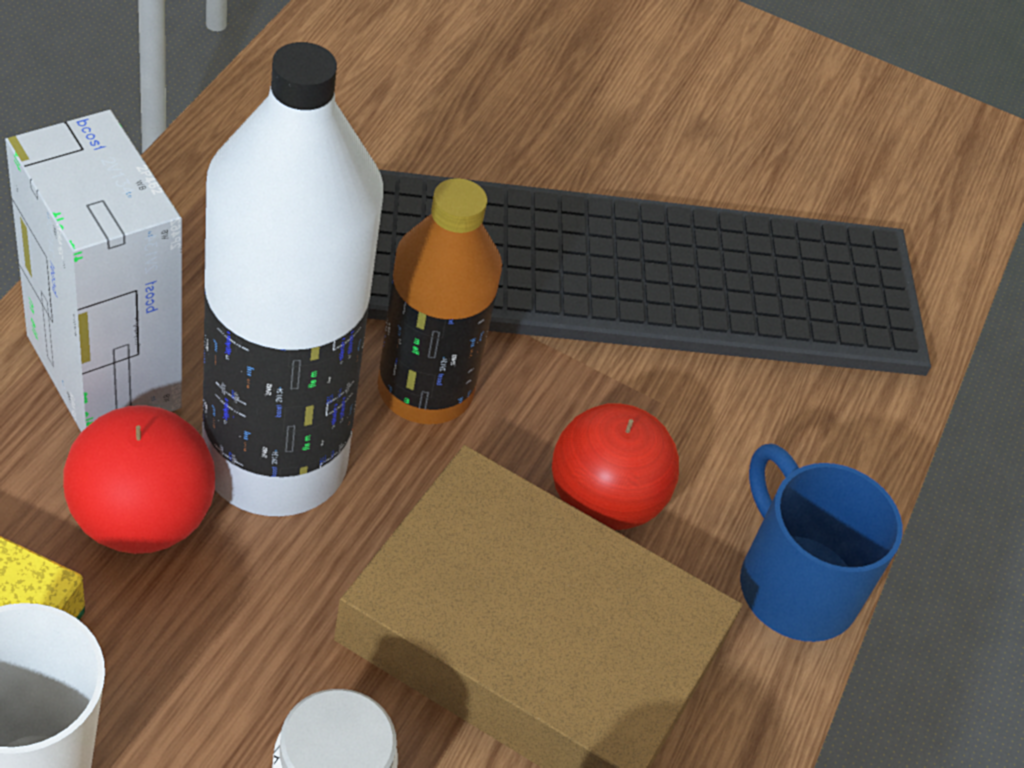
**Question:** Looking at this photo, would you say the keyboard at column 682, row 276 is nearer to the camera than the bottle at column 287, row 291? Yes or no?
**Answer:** no

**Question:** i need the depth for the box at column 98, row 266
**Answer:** The camera is 0.886 metres from the box at column 98, row 266.

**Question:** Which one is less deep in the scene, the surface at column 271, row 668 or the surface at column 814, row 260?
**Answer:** Should be the surface at column 271, row 668.

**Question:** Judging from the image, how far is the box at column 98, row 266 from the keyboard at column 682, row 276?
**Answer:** Roughly 0.420 metres.

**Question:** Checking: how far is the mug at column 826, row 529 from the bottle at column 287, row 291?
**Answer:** Close to 0.383 metres.

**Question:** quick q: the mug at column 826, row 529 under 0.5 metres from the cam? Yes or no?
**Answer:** no

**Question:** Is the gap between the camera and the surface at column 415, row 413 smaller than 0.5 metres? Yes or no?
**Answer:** no

